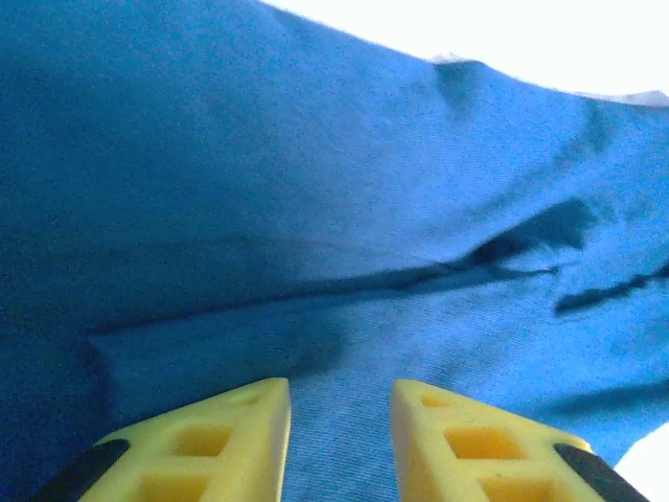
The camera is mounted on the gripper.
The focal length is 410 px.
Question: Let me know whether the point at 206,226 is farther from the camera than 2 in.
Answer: yep

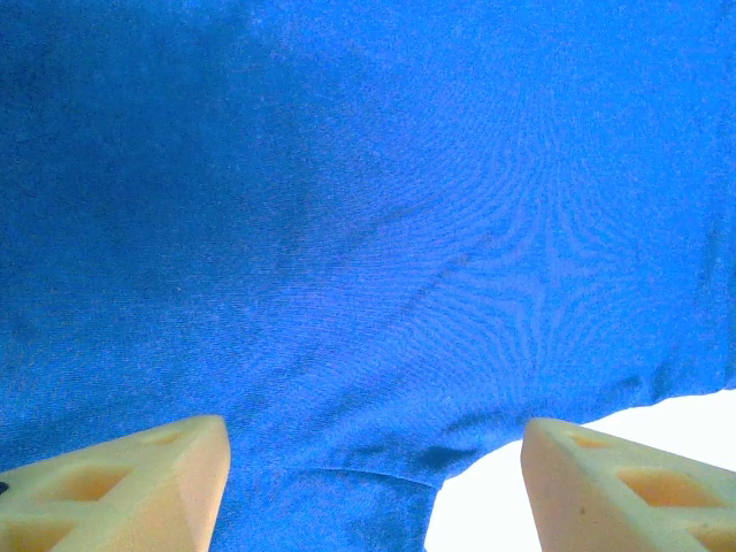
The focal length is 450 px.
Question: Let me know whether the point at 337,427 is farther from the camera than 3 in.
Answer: yep

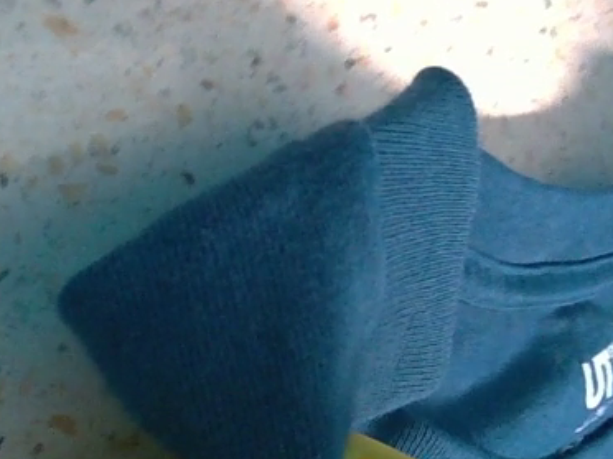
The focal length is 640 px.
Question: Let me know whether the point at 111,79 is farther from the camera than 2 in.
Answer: yep

